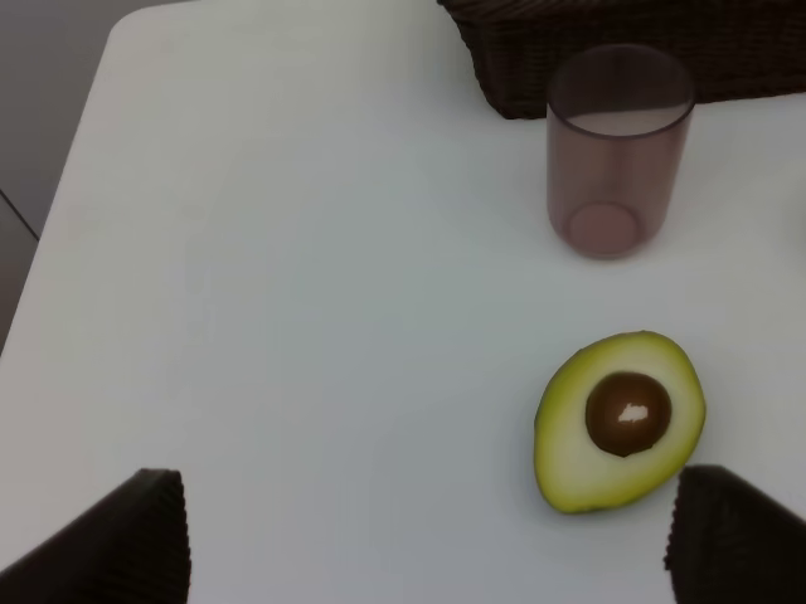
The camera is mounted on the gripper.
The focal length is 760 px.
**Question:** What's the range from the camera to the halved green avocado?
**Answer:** 289mm.

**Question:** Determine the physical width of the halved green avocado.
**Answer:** 72mm.

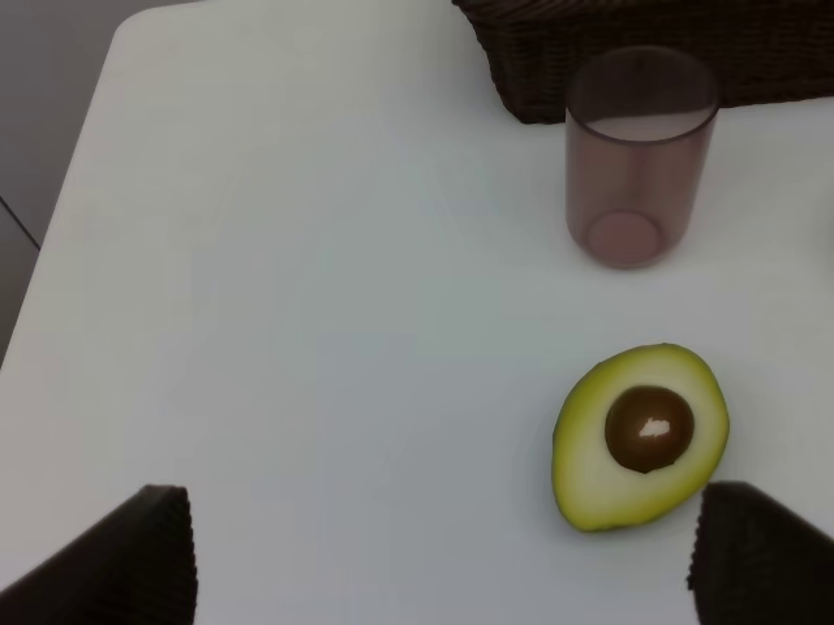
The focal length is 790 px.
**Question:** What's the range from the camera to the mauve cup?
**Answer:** 317mm.

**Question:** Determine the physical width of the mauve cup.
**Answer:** 57mm.

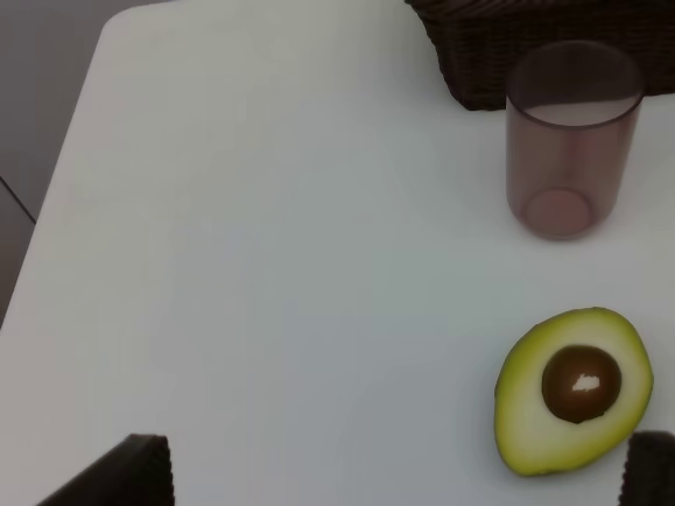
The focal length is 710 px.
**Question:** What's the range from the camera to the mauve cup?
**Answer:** 317mm.

